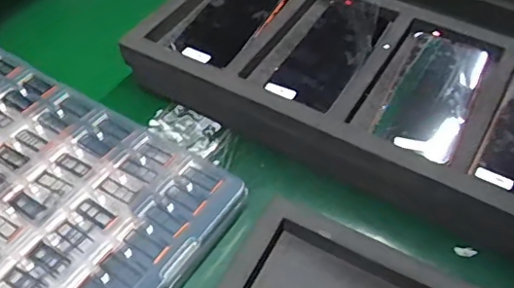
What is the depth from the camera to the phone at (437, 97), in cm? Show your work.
Opposite edges: (450, 40), (407, 149)
Physical size across the view: about 11.6 cm
Size in pixels = sqrt((450 - 407)^2 + (149 - 40)^2) = 117 px
Focal length: about 540 px
Distance = focal length * physical size / size in pixels = 540 * 11.6 / 117 = 53.5 cm
